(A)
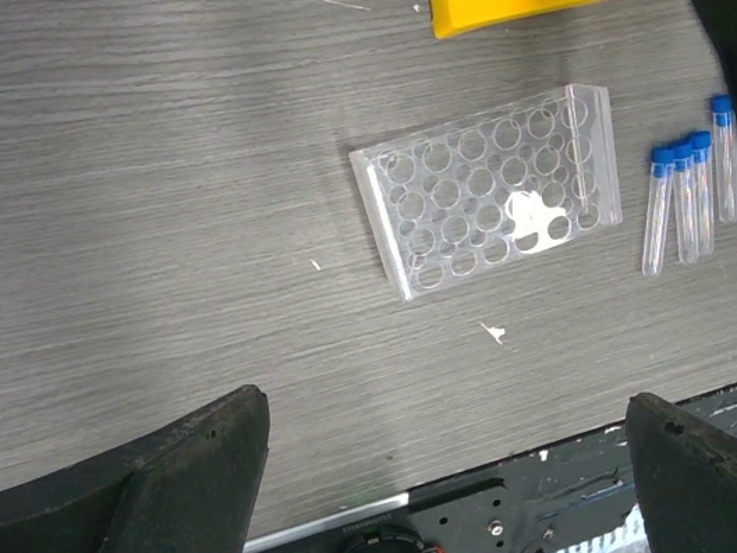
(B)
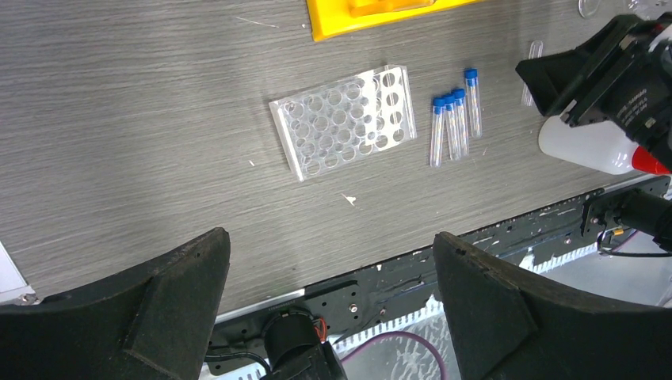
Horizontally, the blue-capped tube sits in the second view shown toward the right.
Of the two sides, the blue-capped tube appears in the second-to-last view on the right.
